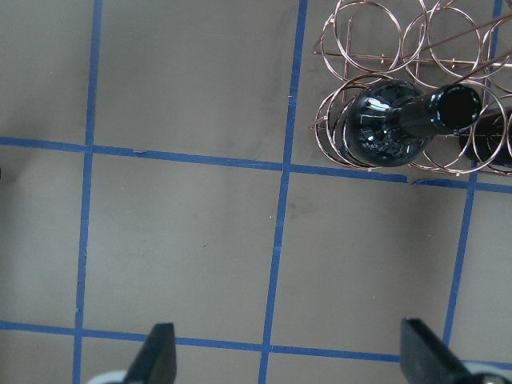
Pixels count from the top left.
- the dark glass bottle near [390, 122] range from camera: 28 cm
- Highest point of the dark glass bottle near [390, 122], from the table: 25 cm
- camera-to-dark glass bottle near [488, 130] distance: 39 cm
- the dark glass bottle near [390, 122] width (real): 6 cm
